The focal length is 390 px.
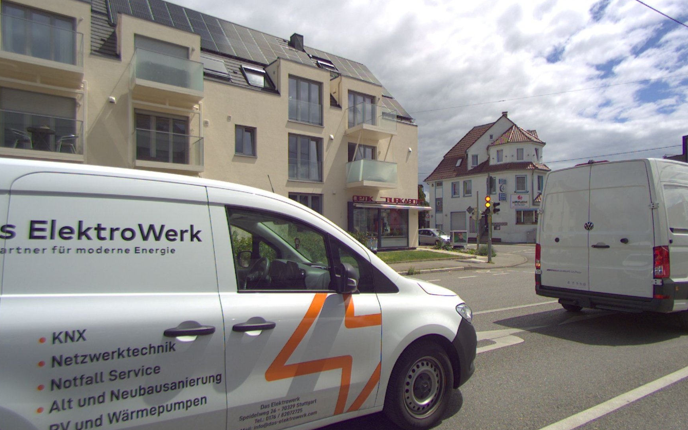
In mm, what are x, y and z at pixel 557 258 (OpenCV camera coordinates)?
(3579, 707, 6549)

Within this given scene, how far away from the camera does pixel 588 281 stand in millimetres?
6101

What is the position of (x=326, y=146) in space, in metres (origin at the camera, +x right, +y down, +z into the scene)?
(-0.92, -3.39, 20.14)

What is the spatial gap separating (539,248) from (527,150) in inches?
1504

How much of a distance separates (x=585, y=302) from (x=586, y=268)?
0.51 metres

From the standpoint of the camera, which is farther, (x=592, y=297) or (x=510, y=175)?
(x=510, y=175)

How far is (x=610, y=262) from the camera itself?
5867mm

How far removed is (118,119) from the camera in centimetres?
1458

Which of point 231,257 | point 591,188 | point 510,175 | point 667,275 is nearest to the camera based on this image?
point 231,257

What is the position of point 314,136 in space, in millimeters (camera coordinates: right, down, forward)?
(-1522, -3890, 20060)

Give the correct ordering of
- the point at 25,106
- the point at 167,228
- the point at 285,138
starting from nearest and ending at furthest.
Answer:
the point at 167,228 → the point at 25,106 → the point at 285,138

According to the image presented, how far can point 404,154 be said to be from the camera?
77.3ft

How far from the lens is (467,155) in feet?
148

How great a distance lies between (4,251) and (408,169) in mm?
22886

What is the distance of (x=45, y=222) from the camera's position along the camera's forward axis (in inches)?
71.5

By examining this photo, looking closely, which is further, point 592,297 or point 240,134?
point 240,134

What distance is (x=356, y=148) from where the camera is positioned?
23.9 meters

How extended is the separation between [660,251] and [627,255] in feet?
1.29

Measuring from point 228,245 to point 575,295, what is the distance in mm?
5891

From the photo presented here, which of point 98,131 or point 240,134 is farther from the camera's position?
point 240,134

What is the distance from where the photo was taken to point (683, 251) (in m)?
5.79

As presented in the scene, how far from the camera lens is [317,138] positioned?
20.3 m

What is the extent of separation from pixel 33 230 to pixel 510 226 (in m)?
43.4
